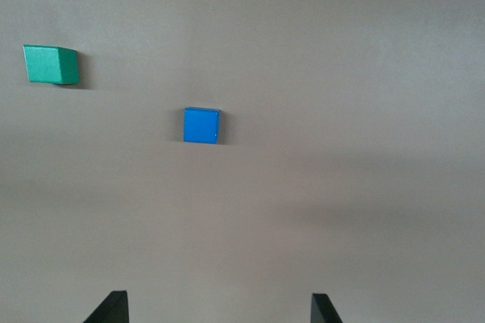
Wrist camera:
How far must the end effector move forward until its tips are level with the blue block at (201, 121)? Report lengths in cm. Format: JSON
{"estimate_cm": 32.4}
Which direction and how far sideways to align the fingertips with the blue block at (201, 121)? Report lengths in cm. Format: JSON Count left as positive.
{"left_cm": 4.9}
